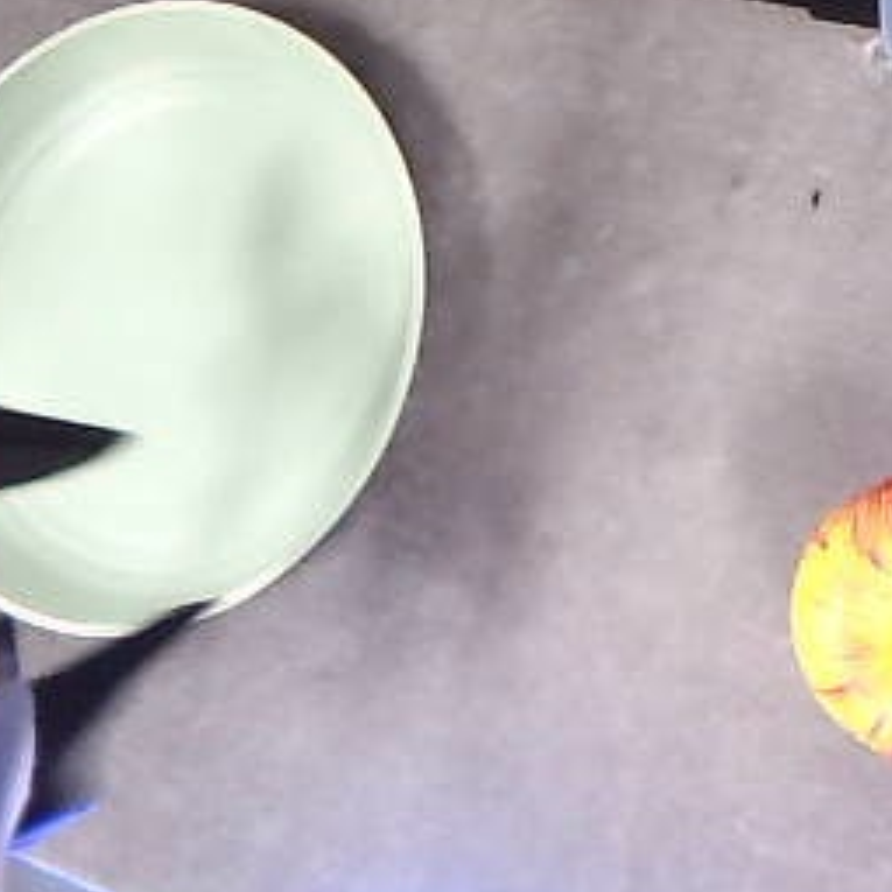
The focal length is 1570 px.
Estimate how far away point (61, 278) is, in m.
0.527
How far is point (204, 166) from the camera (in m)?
0.514
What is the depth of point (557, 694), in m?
0.444
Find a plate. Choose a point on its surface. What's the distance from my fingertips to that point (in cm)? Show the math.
Where the fingertips would meet: pixel (589, 663), depth ~ 13.4 cm
Plate: pixel (162, 232), depth ~ 51.6 cm
Forward = object depth - fingertip depth = 51.6 - 13.4 = 38.2 cm
Right of the fingertips ~ -14.0 cm
Down from the fingertips ~ -6.7 cm
Total distance = sqrt(forward**2 + right**2 + down**2) = sqrt(38.2**2 + (-14.0)**2 + (-6.7)**2) = 41.2 cm
